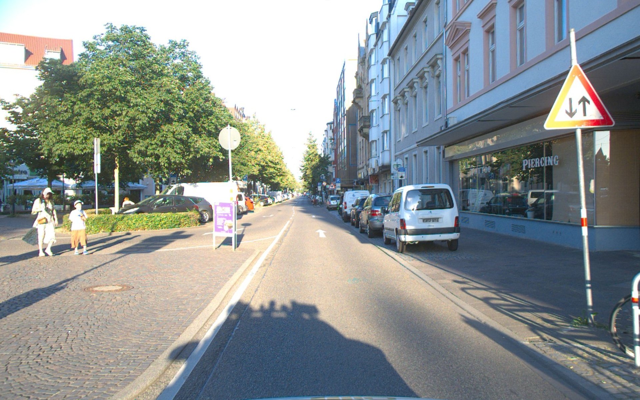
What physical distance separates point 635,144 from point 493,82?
855 cm

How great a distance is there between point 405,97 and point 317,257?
79.6ft

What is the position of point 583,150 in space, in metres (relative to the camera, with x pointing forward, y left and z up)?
(13.52, -6.50, 1.10)

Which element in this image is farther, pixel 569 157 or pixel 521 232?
pixel 521 232

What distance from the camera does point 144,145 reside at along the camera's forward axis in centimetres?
2635

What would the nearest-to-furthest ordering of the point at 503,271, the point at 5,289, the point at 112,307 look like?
the point at 112,307, the point at 5,289, the point at 503,271

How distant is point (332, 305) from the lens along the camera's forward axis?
7718 mm

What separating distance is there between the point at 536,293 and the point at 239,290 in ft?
15.4

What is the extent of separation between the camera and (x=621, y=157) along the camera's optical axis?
12.7 metres

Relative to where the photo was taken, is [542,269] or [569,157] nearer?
[542,269]

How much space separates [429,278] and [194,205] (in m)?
18.6

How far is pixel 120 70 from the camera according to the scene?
25.3 m

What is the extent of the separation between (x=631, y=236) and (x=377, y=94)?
37.9 m

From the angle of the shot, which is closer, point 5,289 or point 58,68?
point 5,289

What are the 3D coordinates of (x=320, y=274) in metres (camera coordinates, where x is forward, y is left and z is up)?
(10.69, 0.10, -1.48)

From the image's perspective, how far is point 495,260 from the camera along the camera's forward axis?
12.4 meters

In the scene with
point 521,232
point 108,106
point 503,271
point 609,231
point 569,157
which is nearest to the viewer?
point 503,271

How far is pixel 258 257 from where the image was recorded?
13.6 m

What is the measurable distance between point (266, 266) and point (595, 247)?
307 inches

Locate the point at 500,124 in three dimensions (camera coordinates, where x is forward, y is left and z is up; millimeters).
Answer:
(18102, -5887, 2322)

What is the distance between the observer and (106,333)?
19.6 feet

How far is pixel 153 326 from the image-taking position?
628 centimetres

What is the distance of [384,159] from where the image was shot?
141 ft
